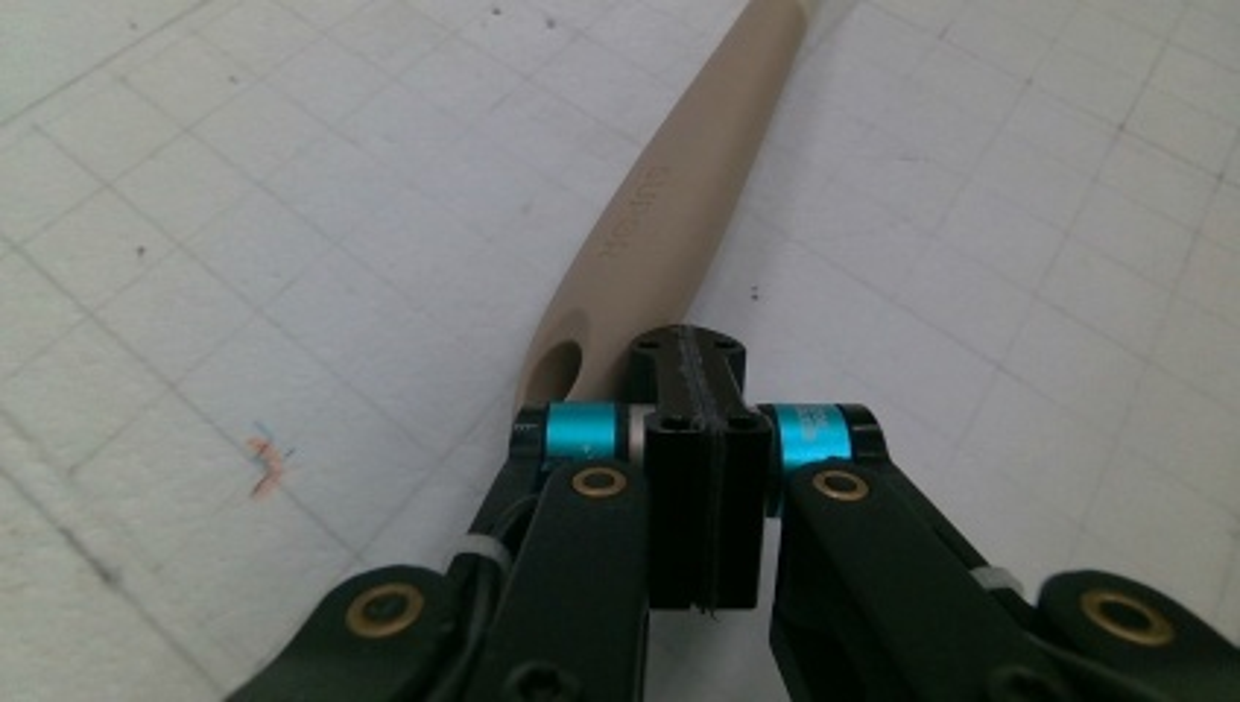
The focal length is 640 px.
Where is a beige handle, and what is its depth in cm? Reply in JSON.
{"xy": [639, 267], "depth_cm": 10.0}
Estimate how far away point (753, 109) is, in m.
0.133
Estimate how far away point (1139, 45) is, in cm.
16.4
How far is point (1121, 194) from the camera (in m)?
0.143
